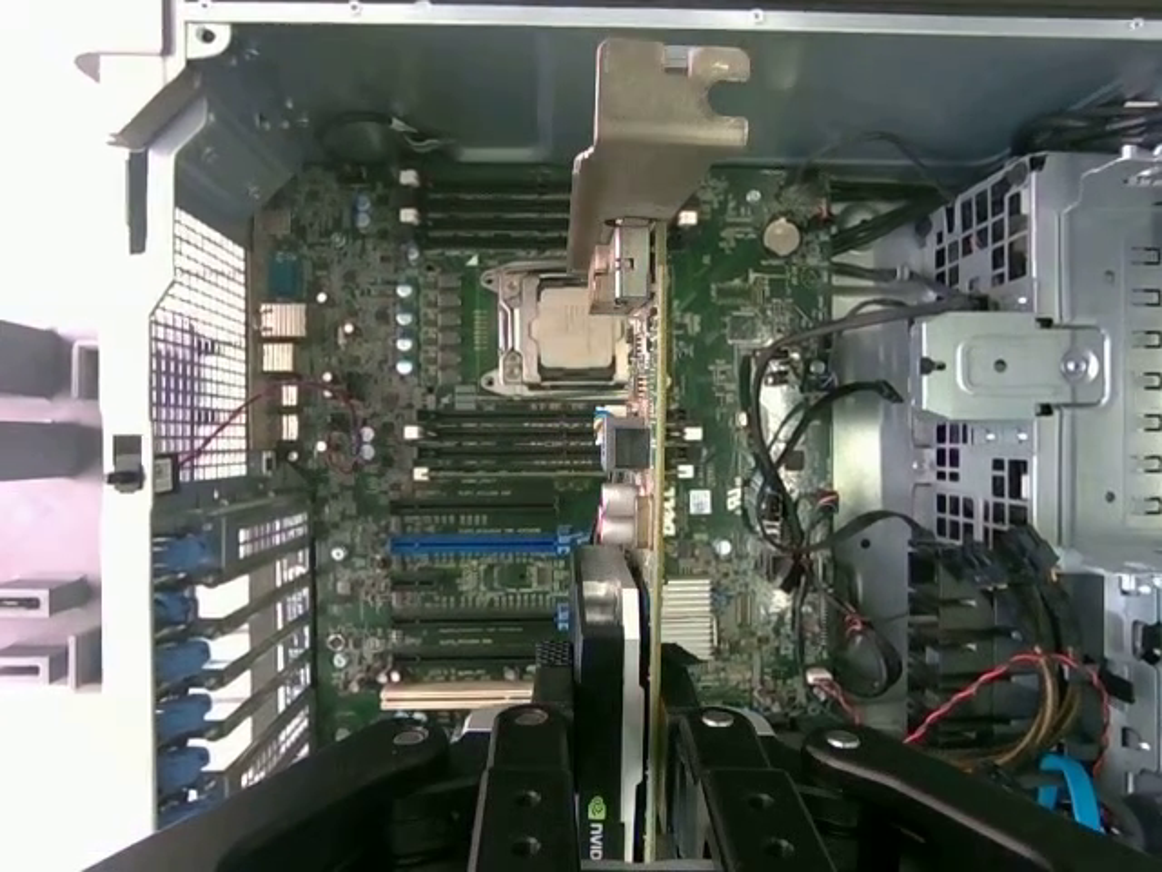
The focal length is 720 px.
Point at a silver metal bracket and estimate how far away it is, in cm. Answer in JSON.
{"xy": [990, 364], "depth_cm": 31.8}
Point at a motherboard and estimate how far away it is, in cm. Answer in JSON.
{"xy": [454, 407], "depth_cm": 39.0}
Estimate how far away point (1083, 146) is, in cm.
33.0
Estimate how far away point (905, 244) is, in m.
0.416
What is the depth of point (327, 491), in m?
0.389
